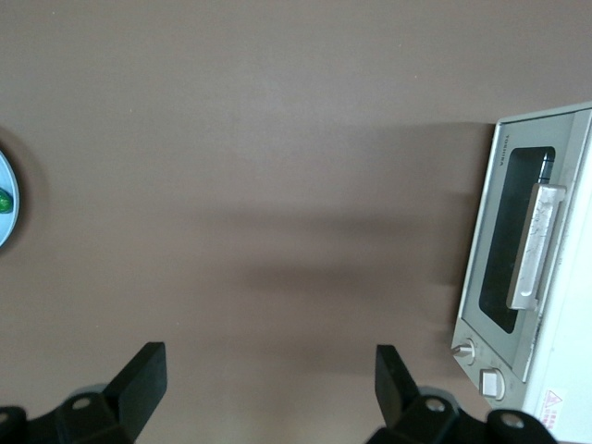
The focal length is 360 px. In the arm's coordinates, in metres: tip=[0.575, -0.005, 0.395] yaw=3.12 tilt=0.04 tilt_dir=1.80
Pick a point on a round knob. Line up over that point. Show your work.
Round knob: at (462, 350)
Going straight down, the gripper lands at: (292, 213)
Gap right in the picture ≈ 0.239 m
Gap up in the picture ≈ -0.188 m
Picture right, in the arm's axes = (cos(yaw), sin(yaw)) = (cos(3.12), sin(3.12)) = (-1.000, 0.022)
Picture up, in the arm's axes = (-sin(yaw), cos(yaw)) = (-0.022, -1.000)
Move = gap right × picture right + gap up × picture up = 0.239 × (-1.000, 0.022) + (-0.188) × (-0.022, -1.000) = (-0.235, 0.193) m
Target = tip + move = (0.575, -0.005) + (-0.235, 0.193) = (0.340, 0.188) m
Distance to move = √((-0.235)² + 0.193²) = 0.304 m
Lined up before the move (within 0.02 m)? 0.304 ≥ 0.02, so no
